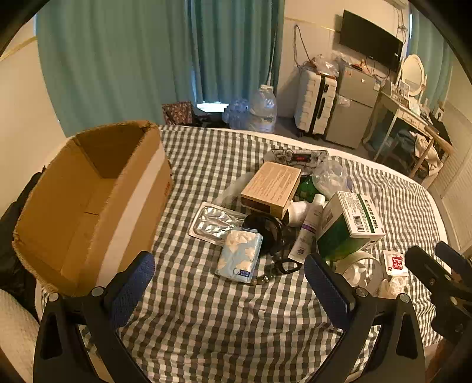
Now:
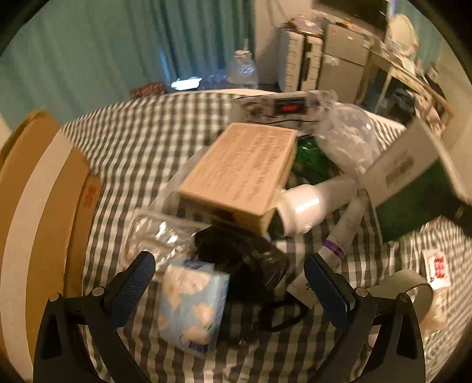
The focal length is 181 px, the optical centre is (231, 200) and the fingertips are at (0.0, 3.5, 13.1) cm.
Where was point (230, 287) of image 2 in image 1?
[261, 246]
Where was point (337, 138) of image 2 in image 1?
[324, 180]
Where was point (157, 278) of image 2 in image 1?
[216, 242]
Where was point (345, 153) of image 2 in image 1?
[326, 190]
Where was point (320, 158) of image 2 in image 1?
[313, 189]
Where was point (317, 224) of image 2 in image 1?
[306, 221]
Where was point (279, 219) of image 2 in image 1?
[287, 216]
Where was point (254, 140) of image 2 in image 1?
[279, 173]
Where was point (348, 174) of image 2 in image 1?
[328, 199]
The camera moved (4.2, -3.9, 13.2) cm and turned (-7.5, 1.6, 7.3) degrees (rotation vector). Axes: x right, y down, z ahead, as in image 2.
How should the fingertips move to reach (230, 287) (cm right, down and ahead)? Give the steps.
Match in image 1: (261, 246)
Lens distortion: too large to triangulate
Depth ≈ 12.7 cm
Right of the camera ≈ -0.1 cm
Down from the camera ≈ 6.7 cm
From the fingertips = (right, down, depth) - fingertips = (-0.1, 6.7, 12.7) - (0.0, 3.5, 13.1) = (-0.1, 3.2, -0.4) cm
Between the fingers? no
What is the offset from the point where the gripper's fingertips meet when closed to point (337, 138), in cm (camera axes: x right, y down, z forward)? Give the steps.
Match in image 1: (324, 180)
Lens distortion: too large to triangulate
Depth ≈ 14.4 cm
Right of the camera ≈ 10.1 cm
Down from the camera ≈ -5.8 cm
From the fingertips = (right, down, depth) - fingertips = (10.1, -5.8, 14.4) - (0.0, 3.5, 13.1) = (10.1, -9.3, 1.3) cm
Between the fingers? no
